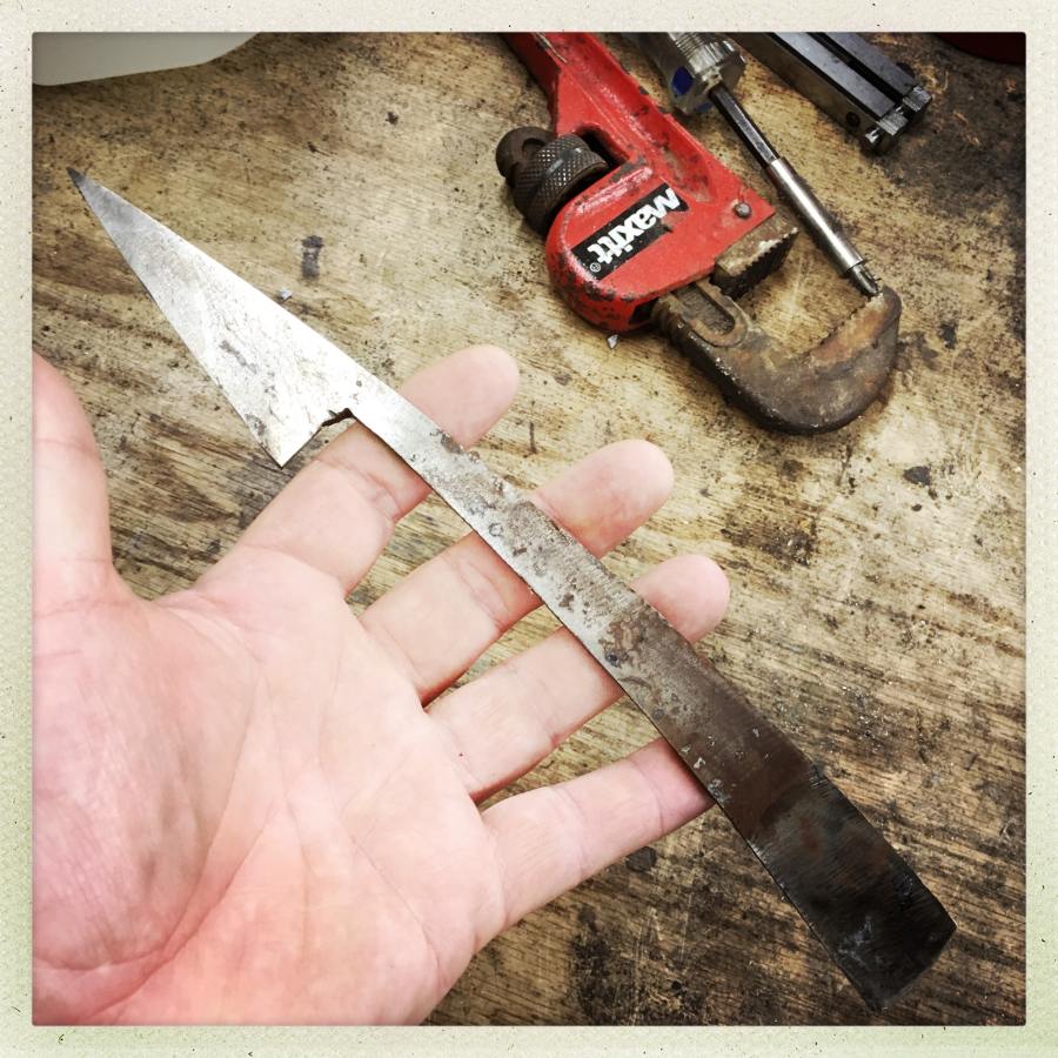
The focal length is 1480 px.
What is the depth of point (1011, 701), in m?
0.330
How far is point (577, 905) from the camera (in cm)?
31.8
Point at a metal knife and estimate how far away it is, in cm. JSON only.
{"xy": [577, 593], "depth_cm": 30.0}
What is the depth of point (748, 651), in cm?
32.9
